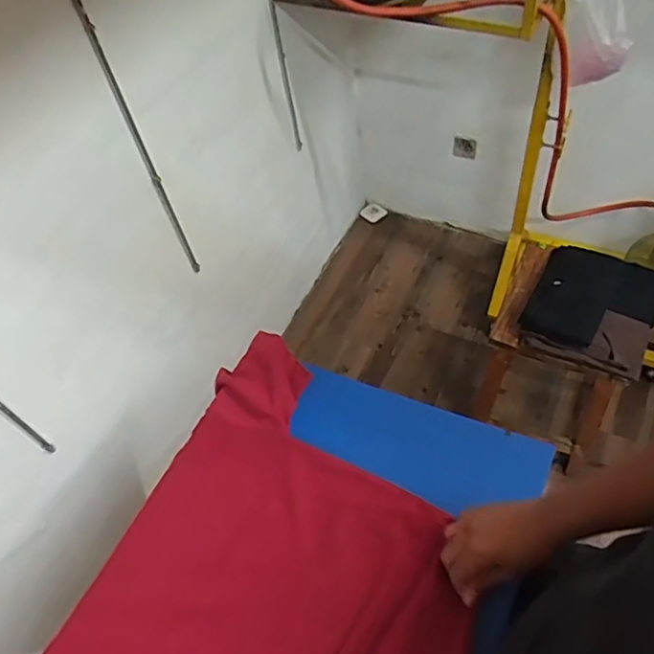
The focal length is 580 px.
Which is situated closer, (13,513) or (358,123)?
(13,513)

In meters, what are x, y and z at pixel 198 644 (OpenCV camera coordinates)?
(-0.144, 0.359, 0.661)

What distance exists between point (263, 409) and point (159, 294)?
2.019 ft

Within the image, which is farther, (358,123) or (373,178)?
(373,178)

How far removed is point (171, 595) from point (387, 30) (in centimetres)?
144.7

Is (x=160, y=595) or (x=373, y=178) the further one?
(x=373, y=178)

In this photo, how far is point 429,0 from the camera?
117.3cm

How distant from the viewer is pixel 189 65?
4.138ft

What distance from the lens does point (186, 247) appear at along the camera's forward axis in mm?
1352

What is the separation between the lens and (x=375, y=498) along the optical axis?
29.25 inches

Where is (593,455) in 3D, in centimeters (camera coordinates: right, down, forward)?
(73.6, 35.5, 153.9)

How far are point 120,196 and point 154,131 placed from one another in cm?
14.6

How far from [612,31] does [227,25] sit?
2.674 feet

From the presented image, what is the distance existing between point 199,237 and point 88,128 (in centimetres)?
36.2

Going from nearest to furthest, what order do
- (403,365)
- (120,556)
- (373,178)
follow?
(120,556) < (403,365) < (373,178)

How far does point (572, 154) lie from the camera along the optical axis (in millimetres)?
1507

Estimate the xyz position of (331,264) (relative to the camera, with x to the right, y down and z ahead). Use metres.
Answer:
(0.020, -0.216, 2.044)

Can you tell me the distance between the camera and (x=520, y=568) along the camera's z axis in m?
0.589

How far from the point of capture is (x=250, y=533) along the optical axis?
74.1 cm

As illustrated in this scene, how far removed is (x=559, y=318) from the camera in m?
1.155

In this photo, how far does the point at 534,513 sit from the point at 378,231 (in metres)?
1.621

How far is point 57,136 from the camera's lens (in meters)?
1.053

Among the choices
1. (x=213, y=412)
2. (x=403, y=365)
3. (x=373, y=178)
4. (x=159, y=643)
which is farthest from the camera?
(x=373, y=178)
